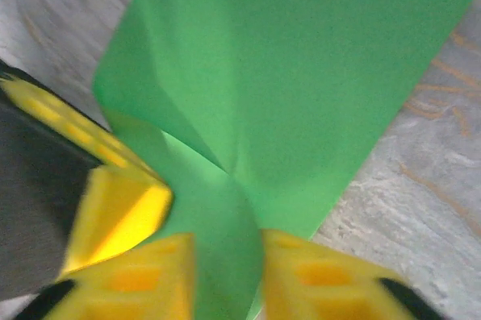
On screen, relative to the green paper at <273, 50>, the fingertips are lower.
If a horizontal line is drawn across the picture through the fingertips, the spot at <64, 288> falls below it.
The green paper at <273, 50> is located 64 mm from the end effector's fingertips.
